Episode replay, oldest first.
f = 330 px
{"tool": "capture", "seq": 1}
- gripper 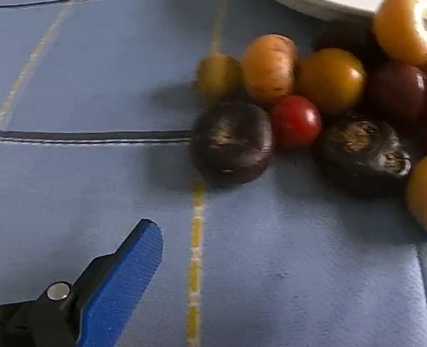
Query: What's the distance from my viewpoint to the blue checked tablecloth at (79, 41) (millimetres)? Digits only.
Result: 243
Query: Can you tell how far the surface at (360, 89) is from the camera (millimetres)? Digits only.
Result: 154
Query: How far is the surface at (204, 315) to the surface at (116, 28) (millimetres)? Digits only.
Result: 221
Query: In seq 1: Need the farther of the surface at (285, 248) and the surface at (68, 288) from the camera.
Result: surface at (285, 248)
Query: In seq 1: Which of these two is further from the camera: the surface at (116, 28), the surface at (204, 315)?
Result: surface at (116, 28)
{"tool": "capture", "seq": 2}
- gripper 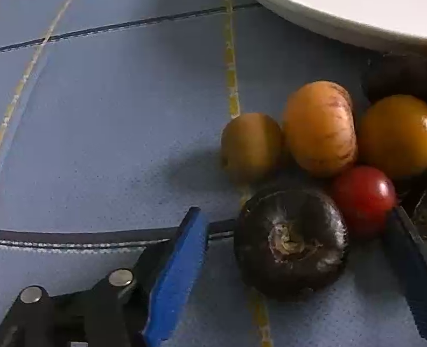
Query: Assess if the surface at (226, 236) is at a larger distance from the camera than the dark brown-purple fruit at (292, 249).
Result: Yes.
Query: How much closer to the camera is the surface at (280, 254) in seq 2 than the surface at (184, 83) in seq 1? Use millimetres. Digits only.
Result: 94
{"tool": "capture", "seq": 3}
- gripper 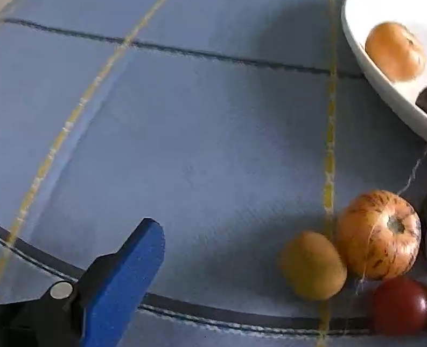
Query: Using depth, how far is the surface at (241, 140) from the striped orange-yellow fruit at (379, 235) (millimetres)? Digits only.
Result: 93
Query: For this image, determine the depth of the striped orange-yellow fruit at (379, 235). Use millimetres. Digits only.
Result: 119
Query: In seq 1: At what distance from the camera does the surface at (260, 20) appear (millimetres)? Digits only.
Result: 232
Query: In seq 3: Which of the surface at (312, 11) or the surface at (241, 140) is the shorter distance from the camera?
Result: surface at (241, 140)
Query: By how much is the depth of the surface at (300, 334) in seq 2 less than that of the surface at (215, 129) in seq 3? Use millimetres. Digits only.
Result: 79
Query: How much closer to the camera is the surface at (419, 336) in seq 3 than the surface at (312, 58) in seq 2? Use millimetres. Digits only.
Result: 68
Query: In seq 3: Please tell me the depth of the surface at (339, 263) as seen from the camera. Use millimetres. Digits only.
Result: 125
